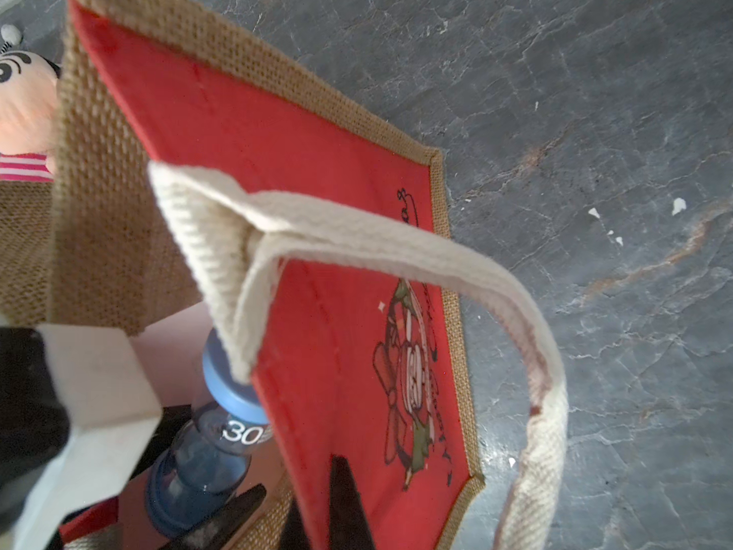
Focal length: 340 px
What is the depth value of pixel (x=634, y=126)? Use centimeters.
26 cm.
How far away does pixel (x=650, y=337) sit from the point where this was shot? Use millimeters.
260 mm.
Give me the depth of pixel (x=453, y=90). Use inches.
11 in.
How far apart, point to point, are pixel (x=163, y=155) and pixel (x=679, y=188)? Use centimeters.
32 cm.
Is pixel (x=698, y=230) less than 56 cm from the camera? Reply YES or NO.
YES.
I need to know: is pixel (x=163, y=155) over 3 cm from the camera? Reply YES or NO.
YES.
